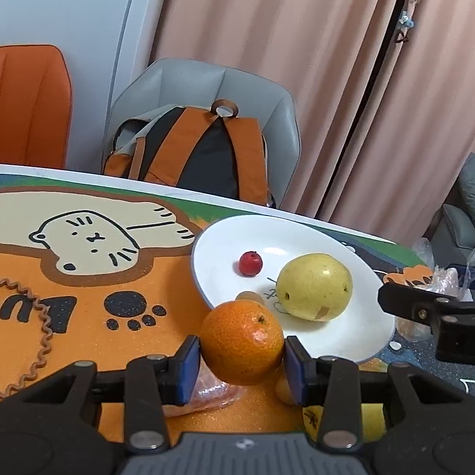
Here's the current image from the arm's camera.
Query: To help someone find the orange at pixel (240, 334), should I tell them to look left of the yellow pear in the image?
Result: yes
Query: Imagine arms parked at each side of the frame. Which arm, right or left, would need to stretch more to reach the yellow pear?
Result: left
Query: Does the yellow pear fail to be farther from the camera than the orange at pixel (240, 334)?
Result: no
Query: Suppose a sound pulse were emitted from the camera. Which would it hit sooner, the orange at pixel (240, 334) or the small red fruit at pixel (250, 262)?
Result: the orange
